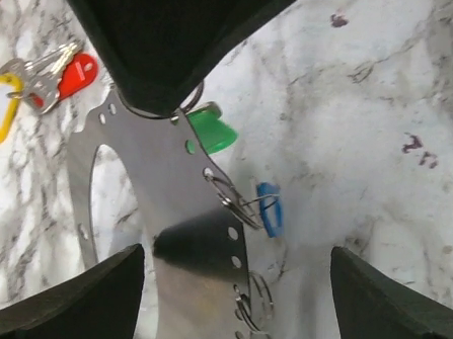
Reading the objects left to right like words in a sentence, does the yellow tag @ [0, 109] come before or after the red-tagged key @ [81, 72]?

before

Would shifting the yellow tag @ [0, 109] to the right, in the camera's view, reduce its clearance from the red-tagged key @ [81, 72]?

yes

